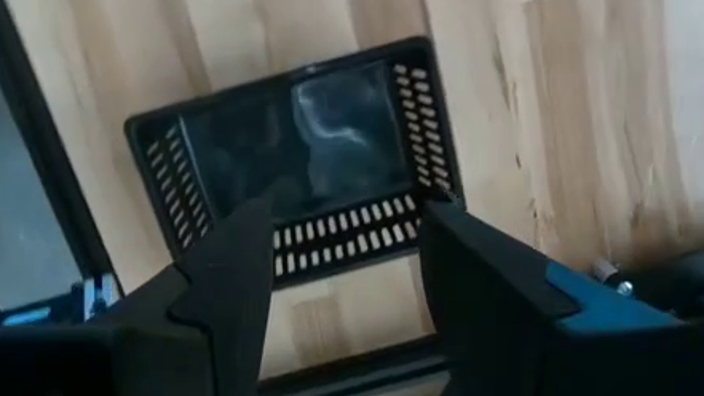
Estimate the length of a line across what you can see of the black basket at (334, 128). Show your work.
Actual size ≈ 15.8 cm
Edge pixels: (157, 216), (450, 134)
Size in pixels = √((450 - 157)² + (216 - 134)²) = 304 px
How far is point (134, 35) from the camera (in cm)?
29.7
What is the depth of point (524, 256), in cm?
7.7
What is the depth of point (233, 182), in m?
0.324
